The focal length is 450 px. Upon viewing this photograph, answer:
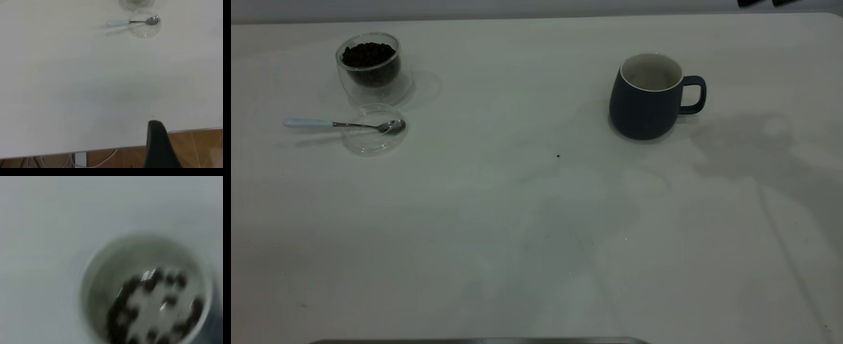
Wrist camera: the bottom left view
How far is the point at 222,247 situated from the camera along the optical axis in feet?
1.131

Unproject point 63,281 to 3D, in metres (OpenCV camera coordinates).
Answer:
(-0.039, 0.017, 0.367)

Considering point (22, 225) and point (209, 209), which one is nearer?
point (209, 209)

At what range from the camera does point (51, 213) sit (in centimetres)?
38.8

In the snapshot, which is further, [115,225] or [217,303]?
[115,225]

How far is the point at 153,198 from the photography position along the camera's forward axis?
0.369 m

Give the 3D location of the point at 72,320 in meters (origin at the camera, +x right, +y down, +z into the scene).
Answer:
(-0.031, 0.048, 0.356)

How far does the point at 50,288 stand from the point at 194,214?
0.128 meters

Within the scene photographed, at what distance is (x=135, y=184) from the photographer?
377mm

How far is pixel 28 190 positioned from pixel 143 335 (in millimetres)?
167

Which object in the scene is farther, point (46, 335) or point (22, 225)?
point (22, 225)

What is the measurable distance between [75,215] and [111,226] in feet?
0.111

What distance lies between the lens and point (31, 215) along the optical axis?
0.391m

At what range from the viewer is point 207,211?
35.6cm

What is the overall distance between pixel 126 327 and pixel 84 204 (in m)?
0.114

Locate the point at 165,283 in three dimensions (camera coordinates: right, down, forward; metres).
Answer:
(0.039, 0.017, 0.327)

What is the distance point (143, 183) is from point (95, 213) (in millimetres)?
45

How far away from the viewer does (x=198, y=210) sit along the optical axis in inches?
14.07

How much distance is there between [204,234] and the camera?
1.152 ft

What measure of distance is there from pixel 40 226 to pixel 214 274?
15.0cm

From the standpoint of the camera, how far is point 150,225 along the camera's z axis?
36.3cm
